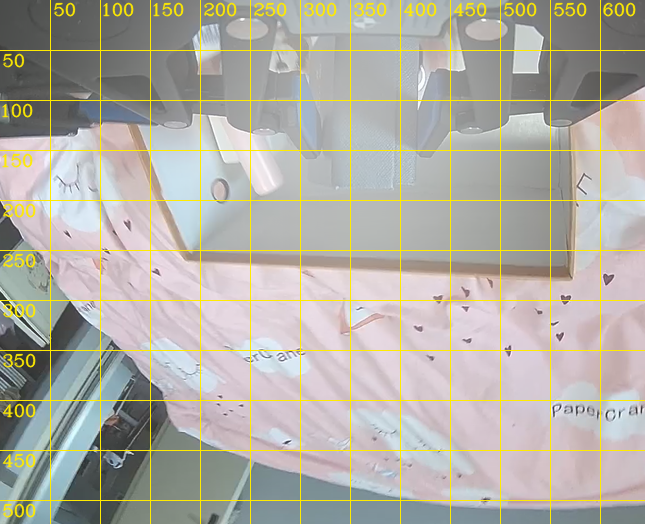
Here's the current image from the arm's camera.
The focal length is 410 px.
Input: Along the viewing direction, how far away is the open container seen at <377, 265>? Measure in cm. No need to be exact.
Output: 26 cm
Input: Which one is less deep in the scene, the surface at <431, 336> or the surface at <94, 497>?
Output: the surface at <431, 336>
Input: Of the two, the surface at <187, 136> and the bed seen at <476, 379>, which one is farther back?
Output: the bed seen at <476, 379>
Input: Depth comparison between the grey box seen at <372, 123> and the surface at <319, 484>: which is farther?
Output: the surface at <319, 484>
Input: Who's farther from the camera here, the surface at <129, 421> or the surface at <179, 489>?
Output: the surface at <129, 421>
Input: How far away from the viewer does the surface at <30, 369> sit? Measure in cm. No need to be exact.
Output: 179 cm
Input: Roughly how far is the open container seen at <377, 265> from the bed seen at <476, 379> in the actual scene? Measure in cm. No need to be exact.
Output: 31 cm
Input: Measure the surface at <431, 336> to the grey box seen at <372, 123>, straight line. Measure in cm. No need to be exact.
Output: 35 cm
